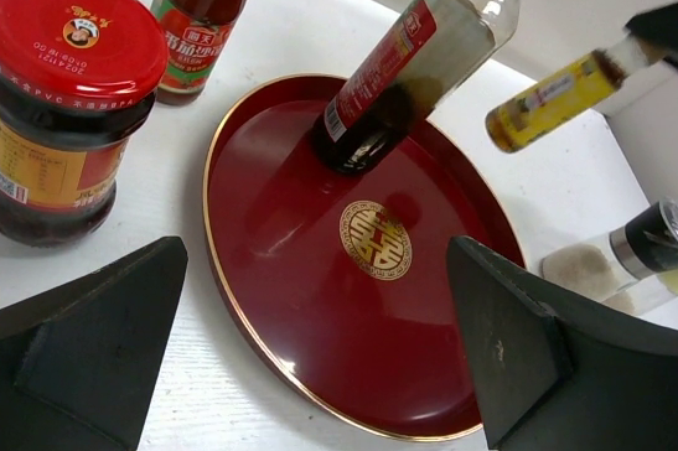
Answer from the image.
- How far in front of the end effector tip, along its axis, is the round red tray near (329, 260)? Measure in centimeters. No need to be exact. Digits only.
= 10
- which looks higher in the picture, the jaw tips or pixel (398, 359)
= the jaw tips
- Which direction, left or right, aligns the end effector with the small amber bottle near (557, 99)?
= right
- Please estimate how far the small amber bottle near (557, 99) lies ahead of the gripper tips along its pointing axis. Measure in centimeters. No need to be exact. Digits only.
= 21
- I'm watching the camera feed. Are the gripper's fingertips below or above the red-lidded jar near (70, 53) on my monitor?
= below
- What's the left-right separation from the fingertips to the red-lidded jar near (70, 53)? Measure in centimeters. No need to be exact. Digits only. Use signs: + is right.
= -9
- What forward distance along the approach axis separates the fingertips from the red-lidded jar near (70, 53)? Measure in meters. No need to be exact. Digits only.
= 0.07
